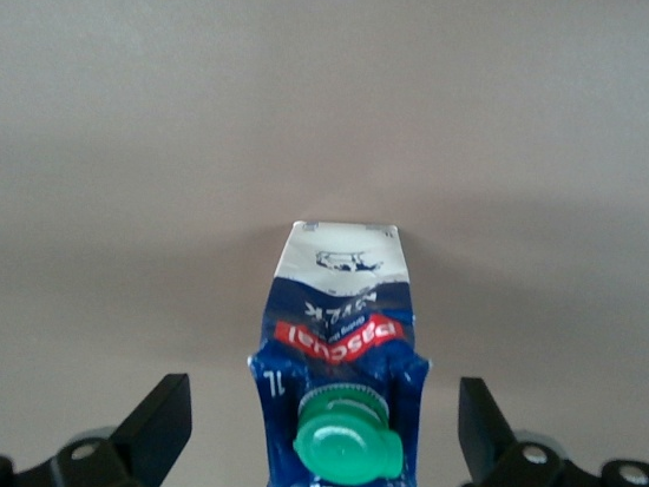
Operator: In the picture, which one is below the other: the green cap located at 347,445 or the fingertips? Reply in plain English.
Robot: In the picture, the green cap located at 347,445 is below the fingertips.
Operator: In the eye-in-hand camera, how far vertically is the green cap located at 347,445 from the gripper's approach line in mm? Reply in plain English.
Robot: Around 9 millimetres down, I think.
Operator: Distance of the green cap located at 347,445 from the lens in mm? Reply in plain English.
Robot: The camera is 145 millimetres from the green cap located at 347,445.
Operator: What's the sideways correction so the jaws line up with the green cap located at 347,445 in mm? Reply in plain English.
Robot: Roughly 7 millimetres right for the green cap located at 347,445.
